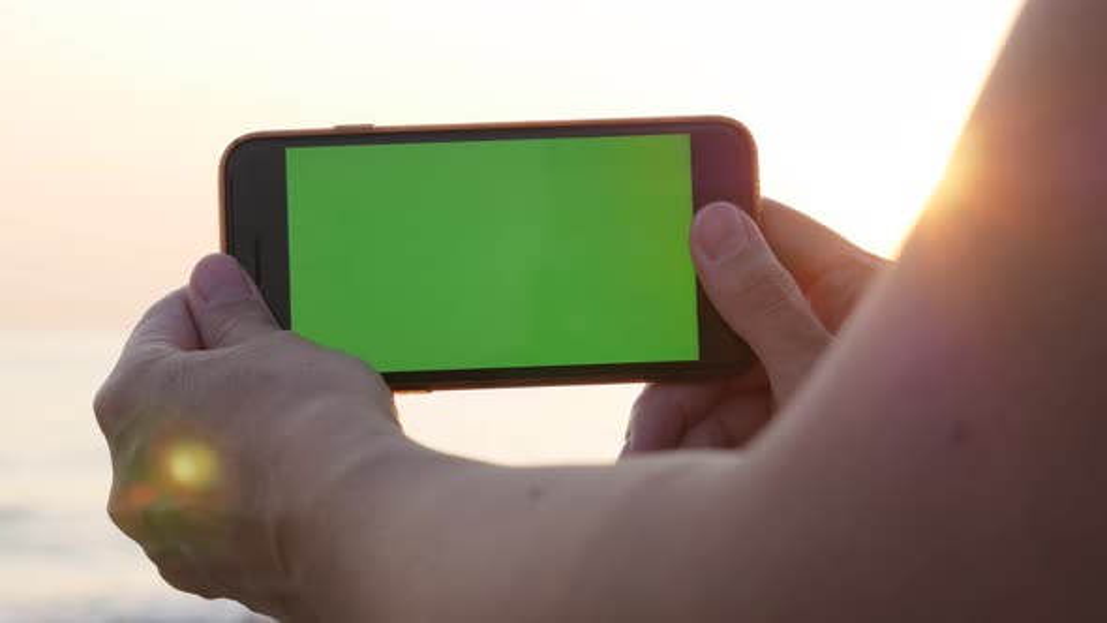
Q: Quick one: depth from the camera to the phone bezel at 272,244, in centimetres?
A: 59.9
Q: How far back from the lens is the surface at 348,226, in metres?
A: 0.606
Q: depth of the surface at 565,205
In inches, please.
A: 23.6
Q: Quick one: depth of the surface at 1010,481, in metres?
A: 0.347
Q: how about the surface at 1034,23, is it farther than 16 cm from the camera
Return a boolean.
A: True
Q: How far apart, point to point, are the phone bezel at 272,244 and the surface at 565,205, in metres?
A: 0.076
